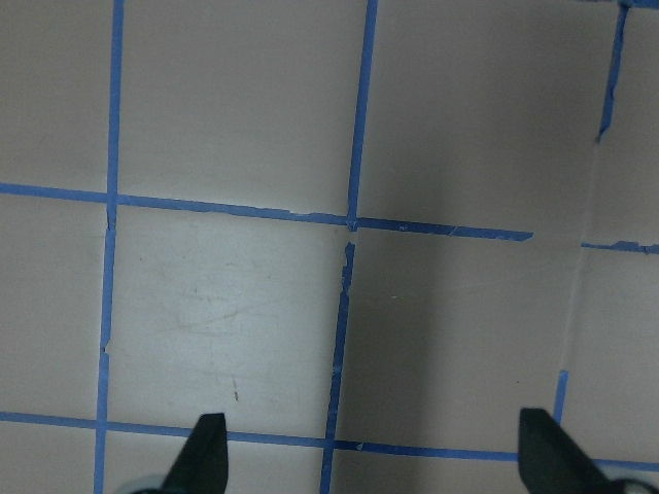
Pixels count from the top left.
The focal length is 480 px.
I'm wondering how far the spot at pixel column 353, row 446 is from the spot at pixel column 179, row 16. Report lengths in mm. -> 467
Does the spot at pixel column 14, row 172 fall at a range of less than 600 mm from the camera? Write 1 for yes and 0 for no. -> 1
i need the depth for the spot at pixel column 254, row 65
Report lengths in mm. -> 461
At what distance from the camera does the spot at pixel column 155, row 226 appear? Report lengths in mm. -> 478
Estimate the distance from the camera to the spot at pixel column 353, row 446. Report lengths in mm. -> 511
